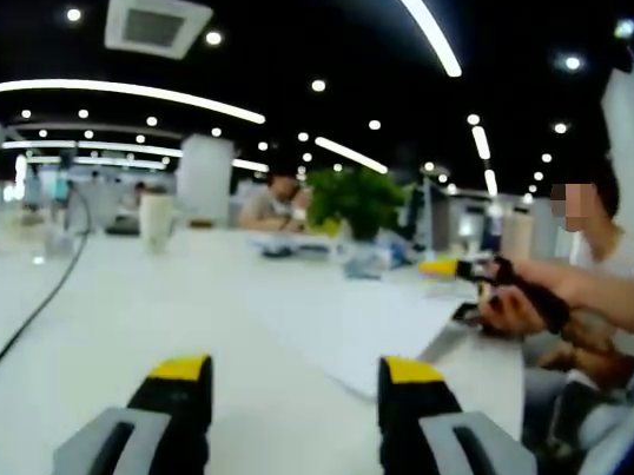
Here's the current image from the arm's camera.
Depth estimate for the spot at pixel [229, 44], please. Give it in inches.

Maybe 90.5 inches.

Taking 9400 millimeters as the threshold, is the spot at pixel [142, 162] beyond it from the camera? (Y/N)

N

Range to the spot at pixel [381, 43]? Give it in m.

I'd say 2.166 meters.

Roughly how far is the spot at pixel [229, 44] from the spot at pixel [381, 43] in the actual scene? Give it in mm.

I get 1820 millimeters.

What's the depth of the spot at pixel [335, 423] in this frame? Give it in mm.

The spot at pixel [335, 423] sits about 118 millimeters away.

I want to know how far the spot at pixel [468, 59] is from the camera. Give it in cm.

195.0 centimeters from the camera.

